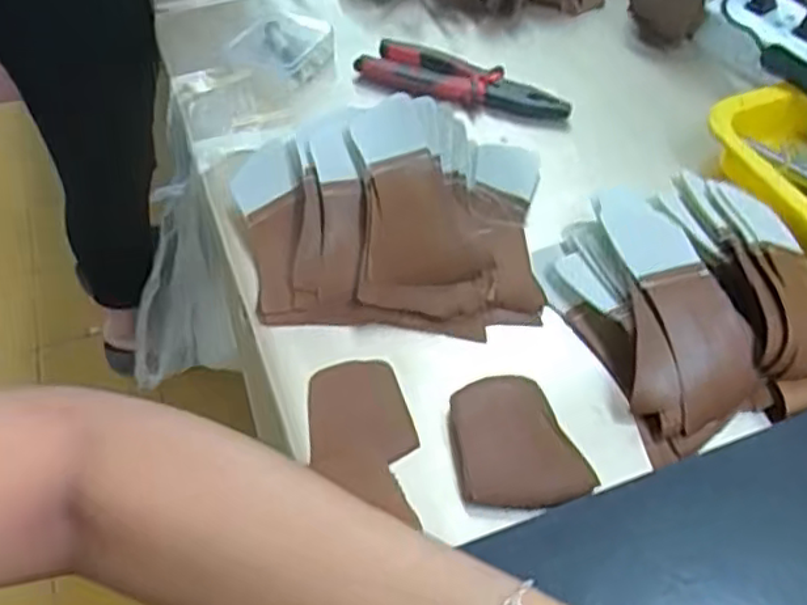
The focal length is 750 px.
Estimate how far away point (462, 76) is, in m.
0.63
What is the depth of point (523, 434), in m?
0.42
